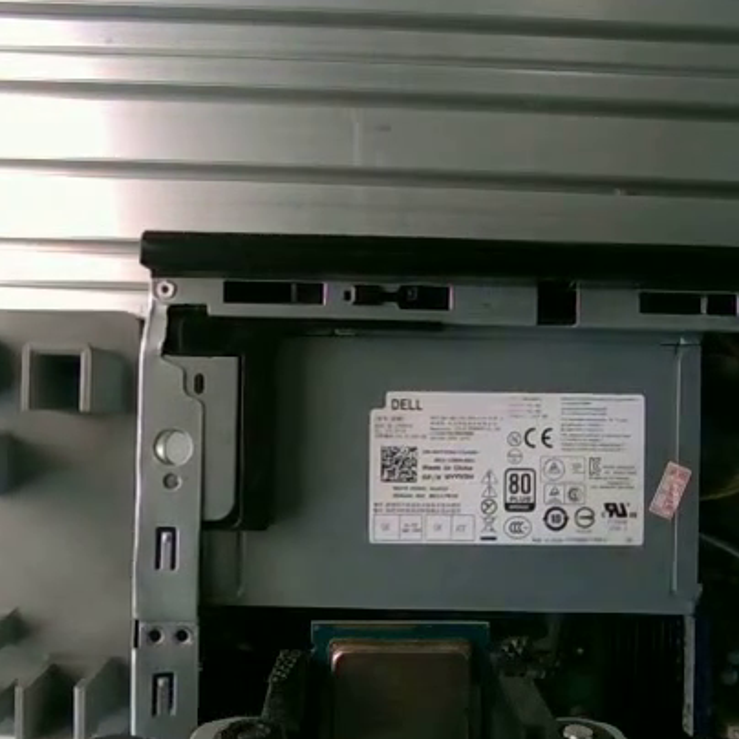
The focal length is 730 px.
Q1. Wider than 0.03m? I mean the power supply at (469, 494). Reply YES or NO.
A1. YES

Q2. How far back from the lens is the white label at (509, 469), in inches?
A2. 8.0

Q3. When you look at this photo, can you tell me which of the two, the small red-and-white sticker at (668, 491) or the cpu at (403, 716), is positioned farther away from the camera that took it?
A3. small red-and-white sticker

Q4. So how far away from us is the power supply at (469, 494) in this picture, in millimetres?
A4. 204

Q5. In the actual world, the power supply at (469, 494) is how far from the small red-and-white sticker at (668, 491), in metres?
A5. 0.057

